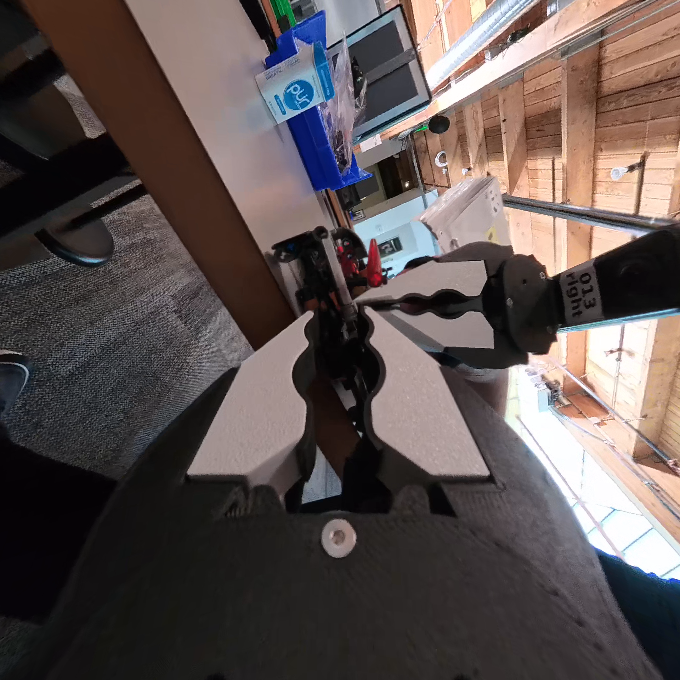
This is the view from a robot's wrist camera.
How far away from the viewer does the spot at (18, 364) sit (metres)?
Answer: approx. 0.572 metres
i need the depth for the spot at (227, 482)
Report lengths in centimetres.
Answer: approx. 6.2 centimetres
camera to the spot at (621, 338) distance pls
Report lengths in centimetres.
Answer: approx. 358.4 centimetres
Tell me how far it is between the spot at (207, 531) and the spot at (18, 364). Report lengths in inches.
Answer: approx. 31.9 inches
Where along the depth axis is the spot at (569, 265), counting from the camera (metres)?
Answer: approx. 3.725 metres
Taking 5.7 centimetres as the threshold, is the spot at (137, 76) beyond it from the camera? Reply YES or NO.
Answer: YES
